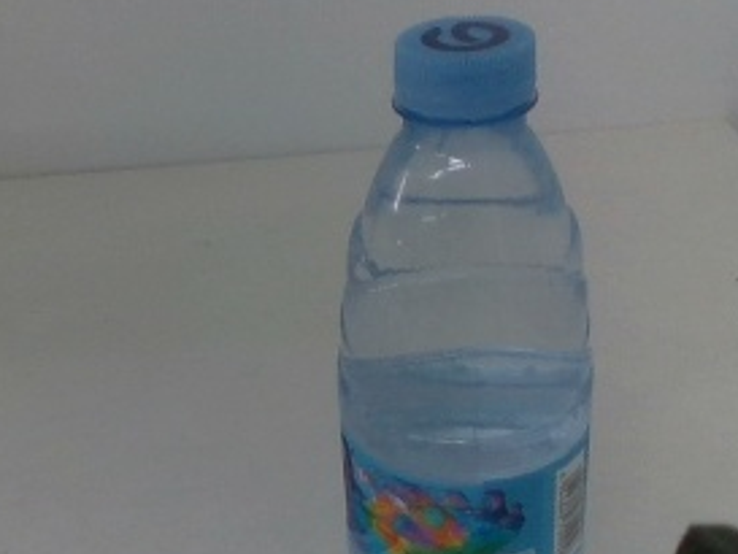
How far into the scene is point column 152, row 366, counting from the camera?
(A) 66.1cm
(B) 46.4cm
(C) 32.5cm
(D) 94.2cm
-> B
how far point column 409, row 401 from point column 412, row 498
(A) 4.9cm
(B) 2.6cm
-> B
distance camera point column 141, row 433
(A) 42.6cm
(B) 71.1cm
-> A
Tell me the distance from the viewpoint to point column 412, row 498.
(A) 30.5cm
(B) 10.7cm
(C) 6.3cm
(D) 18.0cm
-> A
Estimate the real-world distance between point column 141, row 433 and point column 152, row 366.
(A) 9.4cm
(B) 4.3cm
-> B
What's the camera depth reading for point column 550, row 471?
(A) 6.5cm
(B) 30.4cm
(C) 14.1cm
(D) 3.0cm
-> B
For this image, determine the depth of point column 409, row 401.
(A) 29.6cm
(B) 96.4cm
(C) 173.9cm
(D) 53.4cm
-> A
